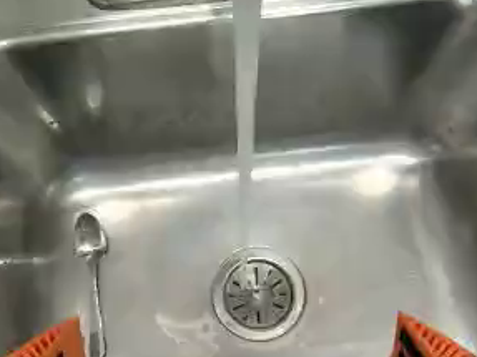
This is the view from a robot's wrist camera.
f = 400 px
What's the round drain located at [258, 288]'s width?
0.108 m
